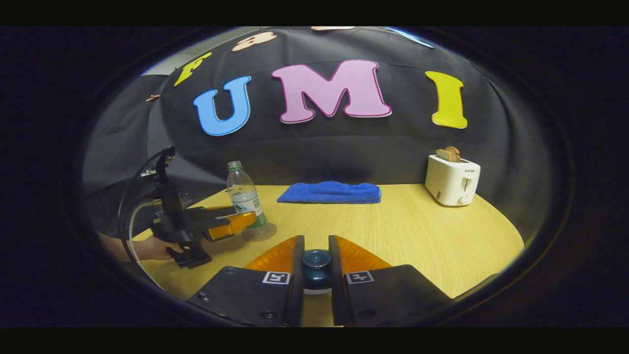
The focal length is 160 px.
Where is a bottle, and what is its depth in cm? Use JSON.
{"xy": [241, 187], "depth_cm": 30.4}
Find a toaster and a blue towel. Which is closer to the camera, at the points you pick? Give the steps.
Toaster: pixel (450, 183), depth ~ 33.0 cm
Blue towel: pixel (330, 192), depth ~ 53.0 cm
Comparison: 33.0 < 53.0
Answer: toaster
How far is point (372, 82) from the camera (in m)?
0.40
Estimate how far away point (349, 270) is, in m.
0.08
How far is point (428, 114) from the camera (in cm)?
39.8
